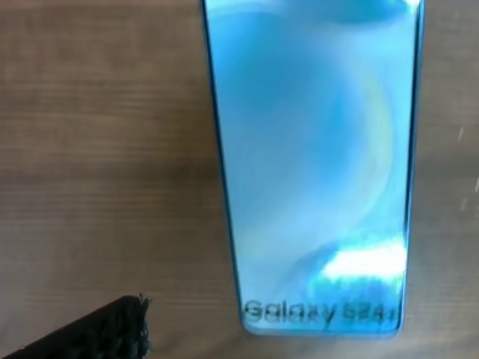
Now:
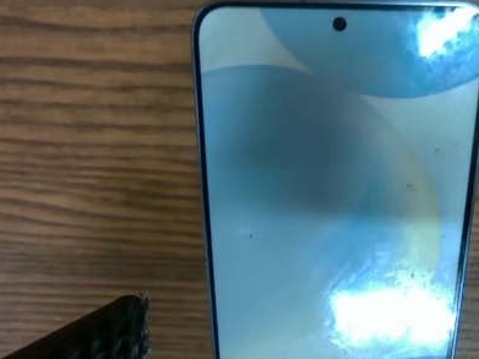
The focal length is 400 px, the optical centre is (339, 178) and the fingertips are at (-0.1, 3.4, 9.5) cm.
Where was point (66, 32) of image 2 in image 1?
out of view
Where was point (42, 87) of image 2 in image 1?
[84, 31]
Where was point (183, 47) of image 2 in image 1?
out of view
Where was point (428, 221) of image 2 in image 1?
[384, 137]
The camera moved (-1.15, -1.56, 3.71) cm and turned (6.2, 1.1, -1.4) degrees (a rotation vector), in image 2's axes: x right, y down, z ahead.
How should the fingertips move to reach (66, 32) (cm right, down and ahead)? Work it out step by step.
Same point in image 1: out of view, so can't triangulate
Estimated depth ~ 11.0 cm
Right of the camera = (x - centre x) * depth / focal length = (66 - 339) * 11.0 / 400 = -7.5 cm
Down from the camera = (y - centre y) * depth / focal length = (32 - 178) * 11.0 / 400 = -4.0 cm
From the fingertips = (right, down, depth) - fingertips = (-7.5, -4.0, 11.0) - (-0.1, 3.4, 9.5) = (-7.4, -7.4, 1.5) cm
Is that point where the fingertips would close? no
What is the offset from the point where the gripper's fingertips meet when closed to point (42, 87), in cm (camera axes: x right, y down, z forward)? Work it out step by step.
Same point in image 1: (84, 31)
Lens distortion: small
With the camera's turn undone = (84, 31) rotated by (-6.2, -1.1, 1.4) degrees = (85, 71)
Shift in x = 85 - 42 = 43 px
Pixels from centre = 85 - 339 = -254 px
Depth = (focal length * move right - pixels from centre * move ahead) / shift = (400 * (-1.15) - (-254) * 3.71) / 43 = (-460 - (-942.34)) / 43 = 482.34 / 43 = 11.2 cm
Right of the camera = (x - centre x) * depth / focal length = (42 - 339) * 11.2 / 400 = -8.3 cm
Down from the camera = (y - centre y) * depth / focal length = (87 - 178) * 11.2 / 400 = -2.5 cm
From the fingertips = (right, down, depth) - fingertips = (-8.3, -2.5, 11.2) - (-0.1, 3.4, 9.5) = (-8.2, -5.9, 1.7) cm
Is that point where the fingertips would close? no
